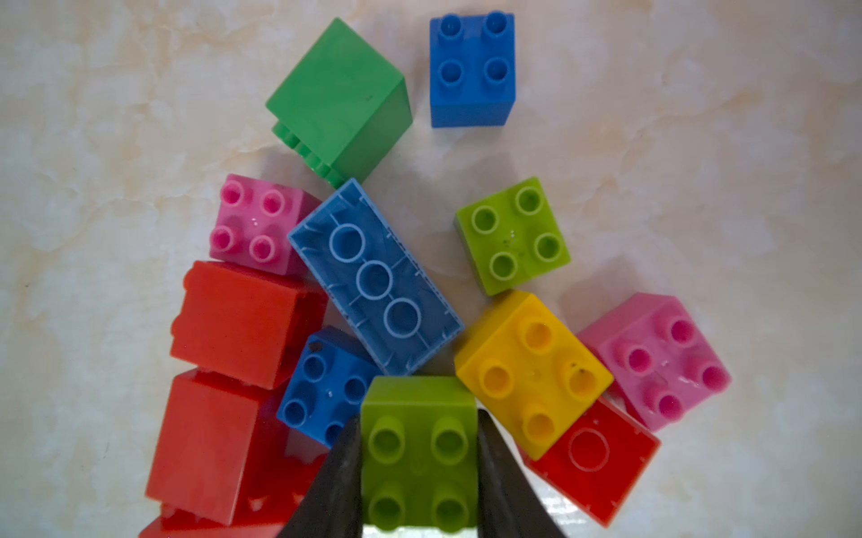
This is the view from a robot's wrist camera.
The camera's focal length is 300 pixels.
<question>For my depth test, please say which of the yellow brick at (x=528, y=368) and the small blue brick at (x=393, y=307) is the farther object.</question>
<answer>The small blue brick.</answer>
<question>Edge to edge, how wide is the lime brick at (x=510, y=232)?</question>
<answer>3.2 centimetres.</answer>
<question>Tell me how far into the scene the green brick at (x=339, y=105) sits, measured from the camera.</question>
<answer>10.2 centimetres.</answer>
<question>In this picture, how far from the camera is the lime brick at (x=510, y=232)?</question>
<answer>10.7 centimetres.</answer>
